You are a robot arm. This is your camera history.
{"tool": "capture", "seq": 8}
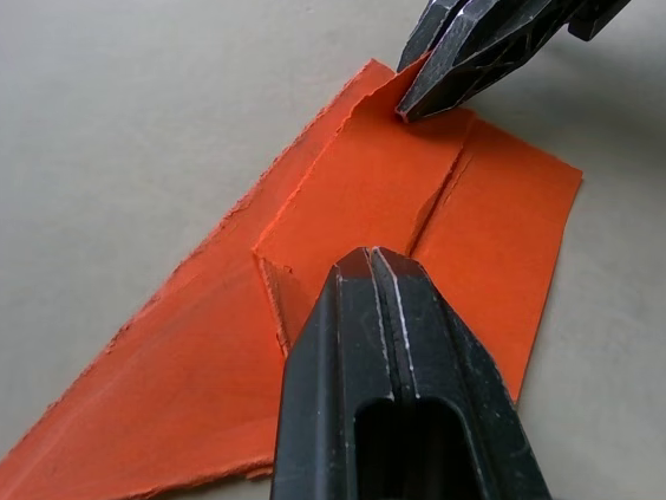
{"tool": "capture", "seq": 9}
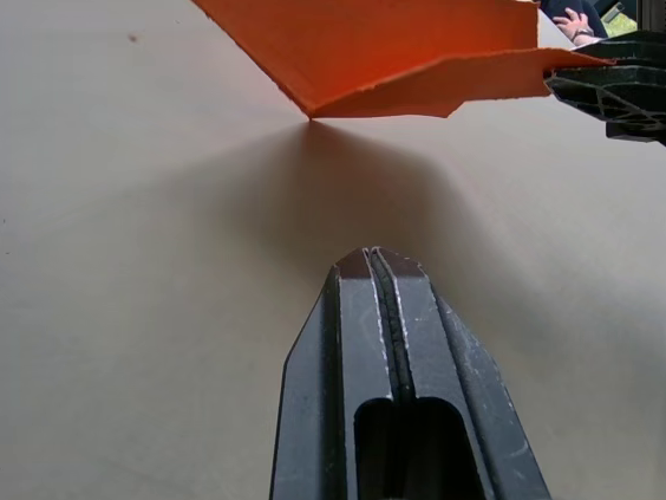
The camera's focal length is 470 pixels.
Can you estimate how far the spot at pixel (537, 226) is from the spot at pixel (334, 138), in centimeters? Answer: Around 13.1 centimetres.
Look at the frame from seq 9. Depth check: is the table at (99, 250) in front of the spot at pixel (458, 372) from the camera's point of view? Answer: No.
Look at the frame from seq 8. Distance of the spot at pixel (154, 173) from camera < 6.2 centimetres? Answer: No.
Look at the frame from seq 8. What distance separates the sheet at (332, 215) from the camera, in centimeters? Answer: Around 11.3 centimetres.
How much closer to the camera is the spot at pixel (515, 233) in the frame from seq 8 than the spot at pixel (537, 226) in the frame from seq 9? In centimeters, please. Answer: 14.8 centimetres.
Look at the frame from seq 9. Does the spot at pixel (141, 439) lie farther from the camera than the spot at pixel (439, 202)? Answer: No.
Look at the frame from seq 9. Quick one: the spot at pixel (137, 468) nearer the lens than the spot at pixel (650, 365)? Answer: Yes.
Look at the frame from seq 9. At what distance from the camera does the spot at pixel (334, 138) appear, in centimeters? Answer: Around 23.6 centimetres.
